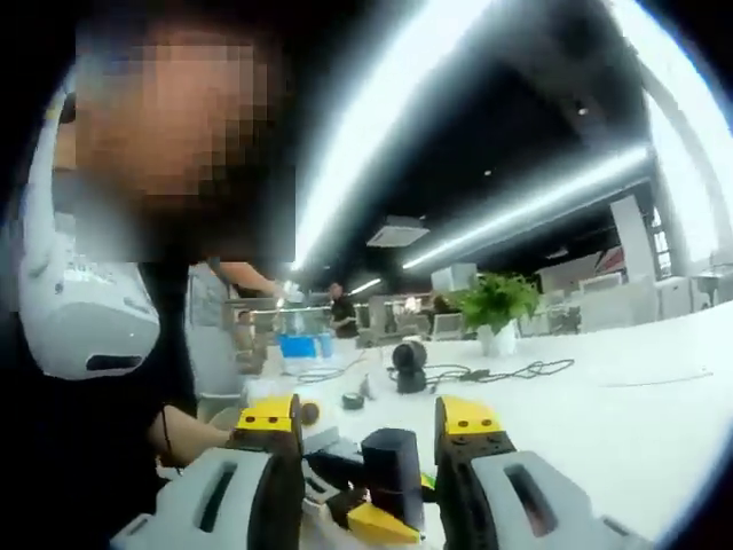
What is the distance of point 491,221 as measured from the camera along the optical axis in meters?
3.678

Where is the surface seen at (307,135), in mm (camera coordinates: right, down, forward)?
(-671, -1410, 1958)

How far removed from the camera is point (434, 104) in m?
1.678

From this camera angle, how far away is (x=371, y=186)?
2893mm

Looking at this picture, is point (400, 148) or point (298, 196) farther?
point (298, 196)

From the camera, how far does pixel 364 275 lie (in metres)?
5.613

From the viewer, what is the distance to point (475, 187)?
2.915 meters

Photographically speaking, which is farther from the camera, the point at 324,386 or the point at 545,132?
the point at 545,132

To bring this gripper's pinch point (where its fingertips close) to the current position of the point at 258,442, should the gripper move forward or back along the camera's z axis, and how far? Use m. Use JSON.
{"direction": "back", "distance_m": 0.066}

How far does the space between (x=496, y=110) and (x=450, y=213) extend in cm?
202.3

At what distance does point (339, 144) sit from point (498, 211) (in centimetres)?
270.4

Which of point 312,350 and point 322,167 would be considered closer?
point 312,350

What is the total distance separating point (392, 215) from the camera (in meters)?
3.628

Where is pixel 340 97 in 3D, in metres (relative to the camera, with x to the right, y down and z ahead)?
(-0.305, -1.535, 1.576)

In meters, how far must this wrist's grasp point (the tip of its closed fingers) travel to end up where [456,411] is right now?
0.050

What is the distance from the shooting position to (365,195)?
307.3cm

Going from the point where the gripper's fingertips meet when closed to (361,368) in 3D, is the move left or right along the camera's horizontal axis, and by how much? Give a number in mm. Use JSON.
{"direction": "left", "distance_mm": 81}

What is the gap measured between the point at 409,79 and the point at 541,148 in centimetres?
178.2

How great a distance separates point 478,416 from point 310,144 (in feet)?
8.438

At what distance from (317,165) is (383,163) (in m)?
0.726

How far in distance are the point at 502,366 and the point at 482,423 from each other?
70.2 centimetres

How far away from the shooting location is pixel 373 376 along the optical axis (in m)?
0.826

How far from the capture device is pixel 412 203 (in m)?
3.305

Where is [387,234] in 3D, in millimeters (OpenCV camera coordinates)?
(171, -803, 3991)

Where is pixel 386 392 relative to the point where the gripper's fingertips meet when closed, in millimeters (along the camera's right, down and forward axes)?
(14, 244, 488)

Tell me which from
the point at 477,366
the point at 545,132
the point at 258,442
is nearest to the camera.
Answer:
the point at 258,442

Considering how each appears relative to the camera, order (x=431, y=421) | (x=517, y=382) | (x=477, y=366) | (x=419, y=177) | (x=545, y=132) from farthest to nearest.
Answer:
(x=419, y=177) > (x=545, y=132) > (x=477, y=366) > (x=517, y=382) > (x=431, y=421)
